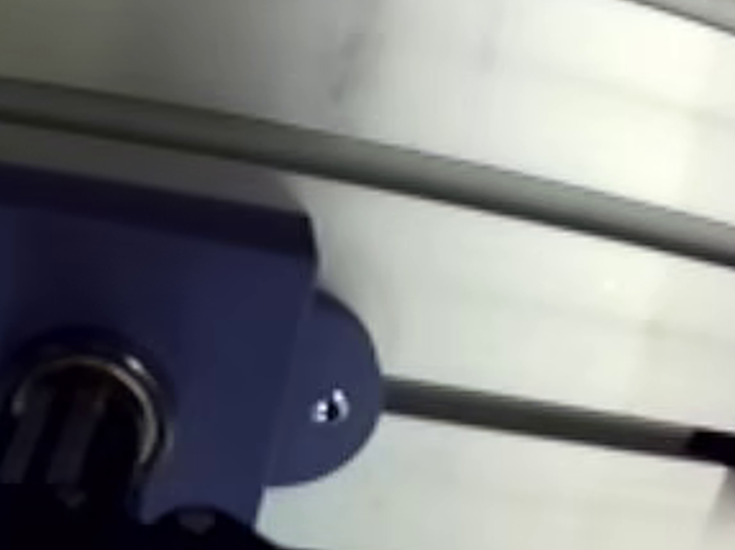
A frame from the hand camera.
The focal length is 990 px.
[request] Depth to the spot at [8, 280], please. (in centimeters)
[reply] That's 17.0 centimeters.
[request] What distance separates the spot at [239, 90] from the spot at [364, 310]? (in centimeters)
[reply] Approximately 5.4 centimeters.
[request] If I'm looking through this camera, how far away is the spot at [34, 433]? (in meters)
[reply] Roughly 0.152 meters.
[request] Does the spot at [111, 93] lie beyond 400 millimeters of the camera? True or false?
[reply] False.
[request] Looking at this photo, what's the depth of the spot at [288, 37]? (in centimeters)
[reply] Roughly 18.4 centimeters from the viewpoint.
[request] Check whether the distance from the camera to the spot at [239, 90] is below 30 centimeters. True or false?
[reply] True.
